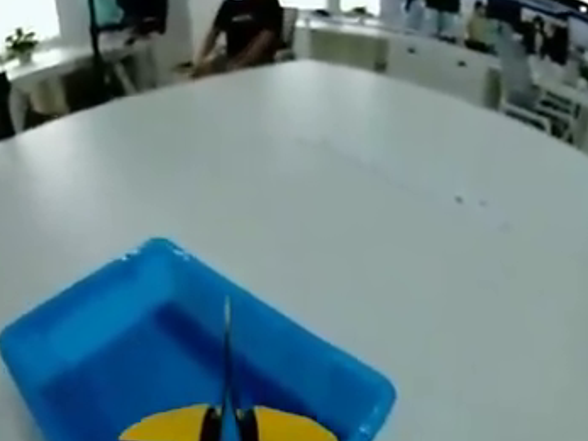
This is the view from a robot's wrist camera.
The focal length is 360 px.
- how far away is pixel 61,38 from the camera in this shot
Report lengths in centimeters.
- 304.6 cm
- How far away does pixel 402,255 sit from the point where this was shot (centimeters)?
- 30.2 cm
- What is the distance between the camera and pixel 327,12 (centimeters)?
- 516.2 cm
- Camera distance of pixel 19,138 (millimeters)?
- 530 mm
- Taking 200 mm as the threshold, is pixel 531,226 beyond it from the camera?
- yes
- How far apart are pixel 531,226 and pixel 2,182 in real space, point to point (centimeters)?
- 69.0 cm
